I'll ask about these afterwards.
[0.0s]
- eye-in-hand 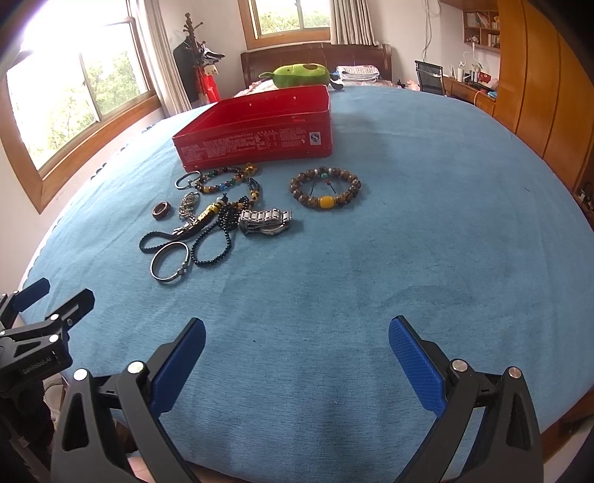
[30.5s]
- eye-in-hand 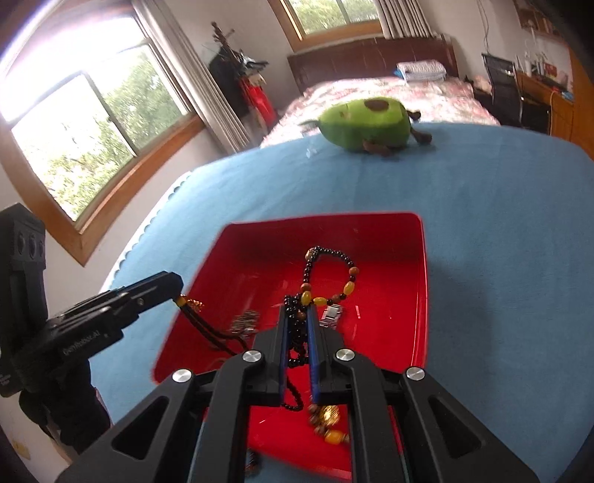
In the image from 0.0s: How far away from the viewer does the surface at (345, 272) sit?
18.2 cm
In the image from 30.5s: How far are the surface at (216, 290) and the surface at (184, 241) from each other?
22.9 cm
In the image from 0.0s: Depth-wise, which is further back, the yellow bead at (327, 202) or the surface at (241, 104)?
the surface at (241, 104)
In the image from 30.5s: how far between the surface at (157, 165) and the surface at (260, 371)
169.8 cm
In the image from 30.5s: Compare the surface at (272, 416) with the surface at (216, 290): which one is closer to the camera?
the surface at (272, 416)
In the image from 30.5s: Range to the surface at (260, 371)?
7.4 cm
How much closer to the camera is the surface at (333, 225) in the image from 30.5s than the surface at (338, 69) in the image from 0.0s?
157.1 cm
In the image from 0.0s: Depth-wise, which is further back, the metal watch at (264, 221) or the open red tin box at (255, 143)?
the open red tin box
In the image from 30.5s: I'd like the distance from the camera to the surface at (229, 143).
173.9 cm
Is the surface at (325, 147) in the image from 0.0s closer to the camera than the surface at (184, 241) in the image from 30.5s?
yes
